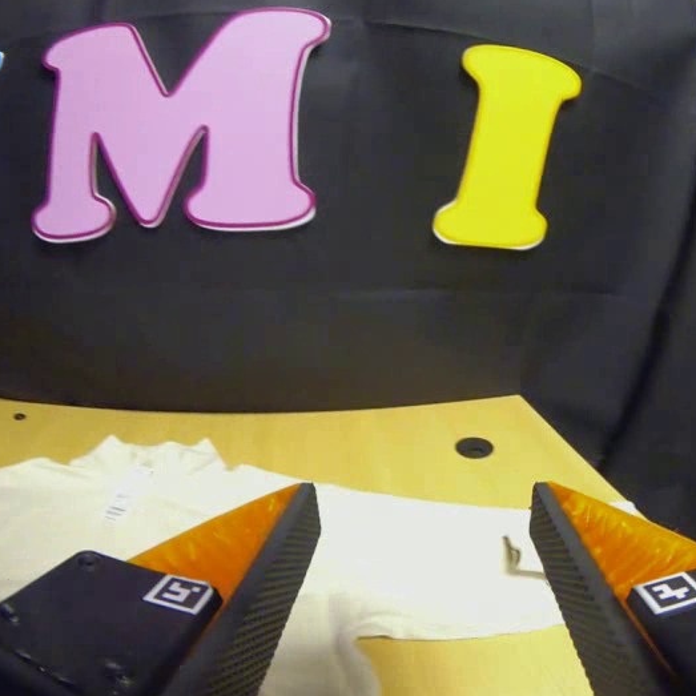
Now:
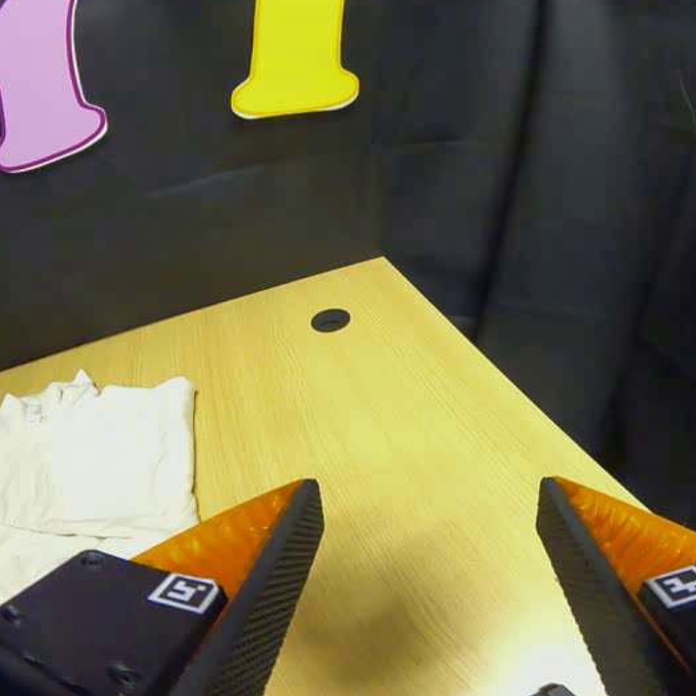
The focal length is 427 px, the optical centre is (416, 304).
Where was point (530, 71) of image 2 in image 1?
[687, 231]
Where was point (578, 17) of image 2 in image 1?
out of view
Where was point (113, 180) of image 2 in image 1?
[301, 267]
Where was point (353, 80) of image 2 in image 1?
[542, 223]
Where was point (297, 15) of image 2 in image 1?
[506, 147]
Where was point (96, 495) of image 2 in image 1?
hidden
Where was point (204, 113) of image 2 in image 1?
[405, 226]
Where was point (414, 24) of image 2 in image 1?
[600, 174]
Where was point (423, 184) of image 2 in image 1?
[578, 330]
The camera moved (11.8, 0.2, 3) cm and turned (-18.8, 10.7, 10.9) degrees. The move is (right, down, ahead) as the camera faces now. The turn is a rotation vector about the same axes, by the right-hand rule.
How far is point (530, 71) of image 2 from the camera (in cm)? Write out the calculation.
Same point in image 1: (687, 231)
Lens distortion: too large to triangulate
Depth by eye ≈ 58.8 cm
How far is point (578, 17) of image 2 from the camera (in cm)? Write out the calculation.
Same point in image 1: out of view, so can't triangulate
Depth by eye ≈ 48.8 cm
